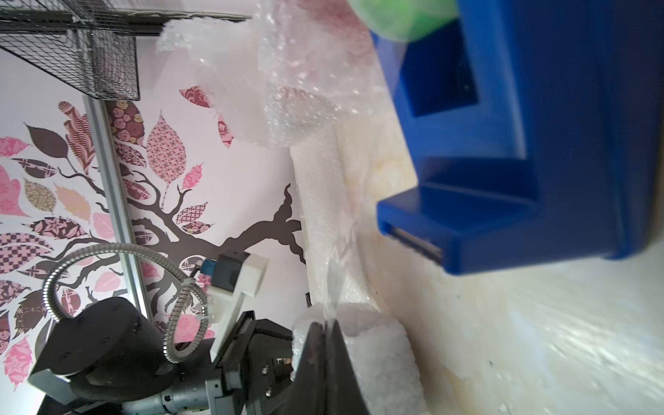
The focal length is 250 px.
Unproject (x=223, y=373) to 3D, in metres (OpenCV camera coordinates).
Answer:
(-0.095, 0.134, 0.219)

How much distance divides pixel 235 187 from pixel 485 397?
67.1 centimetres

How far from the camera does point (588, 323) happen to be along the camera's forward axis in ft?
0.330

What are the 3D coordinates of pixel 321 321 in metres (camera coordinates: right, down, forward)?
(-0.010, 0.098, 0.233)

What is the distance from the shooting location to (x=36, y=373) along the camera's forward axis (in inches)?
7.15

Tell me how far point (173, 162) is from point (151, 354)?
1.778 feet

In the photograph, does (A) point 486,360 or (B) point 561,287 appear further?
(A) point 486,360

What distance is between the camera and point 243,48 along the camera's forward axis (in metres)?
0.219

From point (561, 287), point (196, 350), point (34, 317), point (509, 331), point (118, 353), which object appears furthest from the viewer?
point (34, 317)

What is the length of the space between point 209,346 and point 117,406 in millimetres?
89

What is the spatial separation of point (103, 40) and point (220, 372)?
0.712 meters

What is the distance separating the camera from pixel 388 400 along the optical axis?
0.183 meters

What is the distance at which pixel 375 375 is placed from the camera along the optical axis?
7.21 inches

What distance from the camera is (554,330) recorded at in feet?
0.370

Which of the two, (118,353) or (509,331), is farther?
(118,353)

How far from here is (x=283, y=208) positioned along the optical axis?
742 mm

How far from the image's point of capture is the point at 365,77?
125 mm

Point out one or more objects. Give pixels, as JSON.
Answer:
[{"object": "blue tape dispenser", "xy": [535, 135]}]
